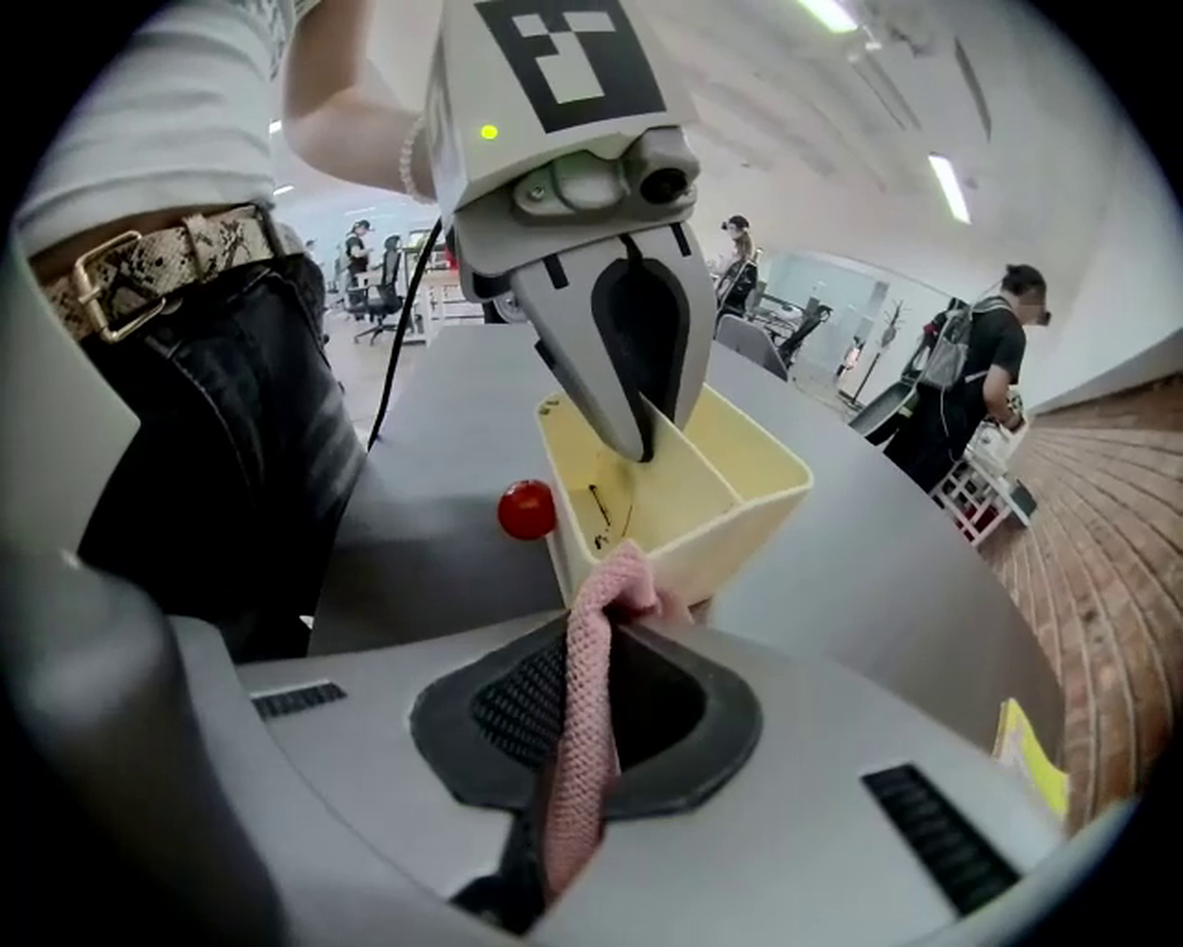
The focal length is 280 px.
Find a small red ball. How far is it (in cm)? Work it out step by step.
Pixel: (527, 504)
Opposite edges: (526, 481), (526, 539)
Span in pixels = 539 - 481 = 58 px
Actual span: about 3.3 cm
Depth = focal length * actual span / span in pixels = 280 * 3.3 / 58 = 15.9 cm
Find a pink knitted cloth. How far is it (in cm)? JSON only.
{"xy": [621, 579], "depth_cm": 9.4}
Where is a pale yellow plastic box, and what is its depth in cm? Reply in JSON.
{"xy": [721, 485], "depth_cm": 9.4}
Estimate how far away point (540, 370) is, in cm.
41.0
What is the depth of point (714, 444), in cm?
15.4
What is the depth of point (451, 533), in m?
0.179
